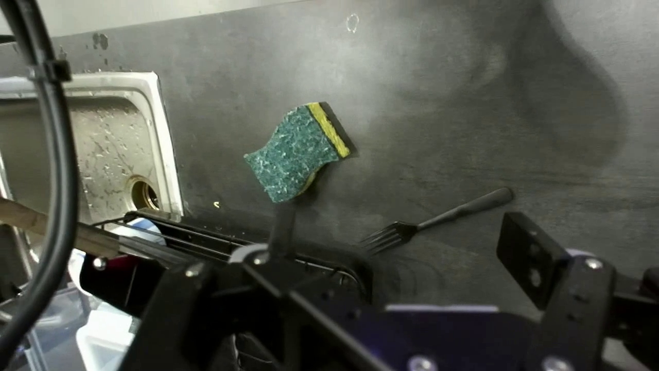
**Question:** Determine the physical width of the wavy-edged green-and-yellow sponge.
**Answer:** About 6.8 cm across.

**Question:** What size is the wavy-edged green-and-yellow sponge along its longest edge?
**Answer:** I make the wavy-edged green-and-yellow sponge about 11.7 cm.

